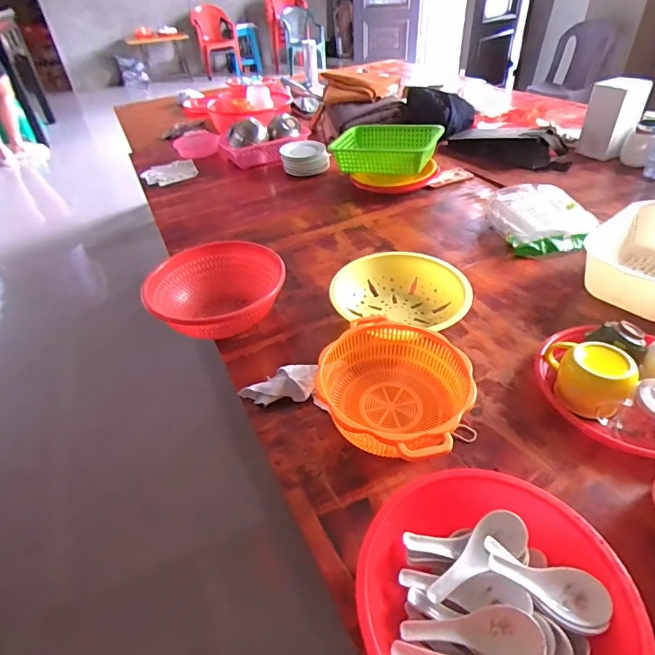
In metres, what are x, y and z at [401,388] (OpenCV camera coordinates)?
(0.119, 0.098, 0.695)

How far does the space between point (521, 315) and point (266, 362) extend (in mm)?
483

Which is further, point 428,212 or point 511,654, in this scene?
point 428,212

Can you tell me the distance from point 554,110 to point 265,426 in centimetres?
182.5

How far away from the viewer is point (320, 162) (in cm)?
141.7

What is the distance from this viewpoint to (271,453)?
62.9 cm

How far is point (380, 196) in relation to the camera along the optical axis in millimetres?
1263

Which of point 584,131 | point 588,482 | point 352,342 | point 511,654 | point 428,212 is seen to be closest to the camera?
point 511,654

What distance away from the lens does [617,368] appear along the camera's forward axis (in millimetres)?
589

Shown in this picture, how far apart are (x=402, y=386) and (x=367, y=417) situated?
84mm

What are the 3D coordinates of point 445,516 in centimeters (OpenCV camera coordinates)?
(13.1, 20.9, 47.7)

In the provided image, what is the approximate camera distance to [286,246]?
1.081 meters

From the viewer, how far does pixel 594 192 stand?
3.864 ft

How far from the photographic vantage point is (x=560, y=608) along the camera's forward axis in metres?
0.411

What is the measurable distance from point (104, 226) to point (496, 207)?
224.2 centimetres

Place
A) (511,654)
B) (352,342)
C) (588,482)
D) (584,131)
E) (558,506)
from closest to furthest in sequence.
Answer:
1. (511,654)
2. (558,506)
3. (588,482)
4. (352,342)
5. (584,131)

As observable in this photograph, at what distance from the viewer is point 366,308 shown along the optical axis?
34.40 inches

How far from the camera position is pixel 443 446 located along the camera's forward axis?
526mm

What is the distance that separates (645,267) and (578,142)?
0.661 m

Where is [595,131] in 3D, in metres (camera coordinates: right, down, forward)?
(0.799, -0.583, 1.282)

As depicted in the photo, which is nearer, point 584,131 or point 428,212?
point 428,212

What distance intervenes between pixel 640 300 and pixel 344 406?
579 millimetres

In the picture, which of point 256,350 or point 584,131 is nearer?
point 256,350
